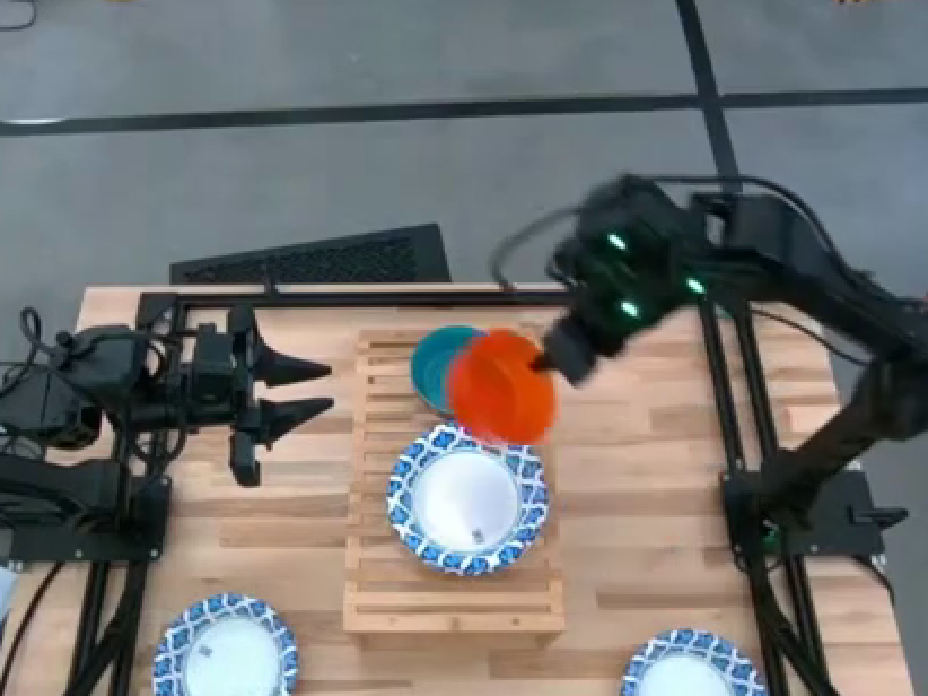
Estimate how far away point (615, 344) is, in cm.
66.9
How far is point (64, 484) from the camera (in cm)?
87.7
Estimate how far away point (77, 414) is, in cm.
66.0
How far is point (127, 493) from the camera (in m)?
0.928
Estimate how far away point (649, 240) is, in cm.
58.1
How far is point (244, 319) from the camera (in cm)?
72.2
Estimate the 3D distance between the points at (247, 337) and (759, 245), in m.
0.486
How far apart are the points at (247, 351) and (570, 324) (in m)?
0.328
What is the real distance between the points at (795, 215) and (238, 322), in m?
0.511
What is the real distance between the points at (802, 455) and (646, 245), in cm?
42.5
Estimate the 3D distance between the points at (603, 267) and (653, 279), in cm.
5.6
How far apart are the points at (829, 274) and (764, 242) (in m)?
0.075
